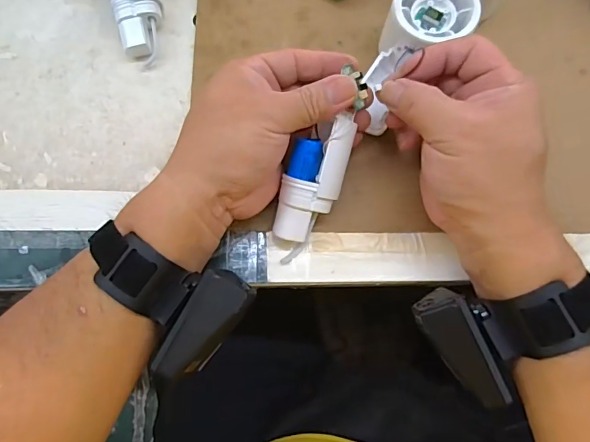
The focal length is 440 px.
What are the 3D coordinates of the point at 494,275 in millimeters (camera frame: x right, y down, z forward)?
(115, 30, 272)

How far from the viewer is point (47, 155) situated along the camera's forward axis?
12.87 inches

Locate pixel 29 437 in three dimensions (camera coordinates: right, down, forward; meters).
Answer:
(-0.141, 0.113, 0.233)

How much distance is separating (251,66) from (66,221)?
0.582ft

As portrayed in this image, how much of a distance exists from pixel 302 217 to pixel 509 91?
14.2 centimetres

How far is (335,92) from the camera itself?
26.8 centimetres

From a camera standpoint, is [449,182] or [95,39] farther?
[95,39]

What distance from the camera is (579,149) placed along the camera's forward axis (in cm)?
34.9

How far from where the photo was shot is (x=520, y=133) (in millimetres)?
248

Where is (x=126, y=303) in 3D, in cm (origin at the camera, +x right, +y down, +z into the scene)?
(-9.6, 4.6, 24.8)

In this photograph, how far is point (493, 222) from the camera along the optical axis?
10.14 inches

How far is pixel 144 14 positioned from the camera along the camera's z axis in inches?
13.09

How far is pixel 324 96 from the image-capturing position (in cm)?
26.7

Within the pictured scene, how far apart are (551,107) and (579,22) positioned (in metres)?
0.08

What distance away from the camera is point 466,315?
0.907 feet

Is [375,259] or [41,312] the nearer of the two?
[41,312]

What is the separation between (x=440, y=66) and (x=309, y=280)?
16.4cm

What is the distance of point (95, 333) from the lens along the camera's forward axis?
0.798 ft

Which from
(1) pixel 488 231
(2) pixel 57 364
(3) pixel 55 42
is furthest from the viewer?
(3) pixel 55 42

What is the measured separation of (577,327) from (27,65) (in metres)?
0.42

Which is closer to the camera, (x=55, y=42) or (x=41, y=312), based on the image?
(x=41, y=312)

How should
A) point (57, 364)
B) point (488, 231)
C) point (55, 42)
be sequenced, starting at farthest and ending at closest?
1. point (55, 42)
2. point (488, 231)
3. point (57, 364)

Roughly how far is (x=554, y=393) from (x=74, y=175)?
0.34m
